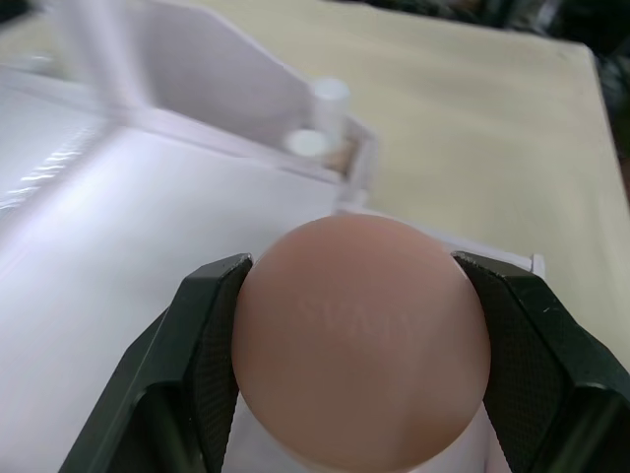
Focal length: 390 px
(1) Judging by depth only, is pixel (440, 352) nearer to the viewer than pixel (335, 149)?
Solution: Yes.
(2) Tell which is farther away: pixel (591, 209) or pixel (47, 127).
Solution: Pixel (591, 209) is the farther one.
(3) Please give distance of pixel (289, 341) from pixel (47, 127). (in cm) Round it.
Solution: My estimate is 18 cm.
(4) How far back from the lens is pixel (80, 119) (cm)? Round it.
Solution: About 19 cm from the camera.
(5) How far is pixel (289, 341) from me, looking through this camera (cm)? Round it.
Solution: Roughly 7 cm from the viewpoint.
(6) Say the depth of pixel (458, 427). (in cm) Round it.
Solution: I'd estimate 7 cm.
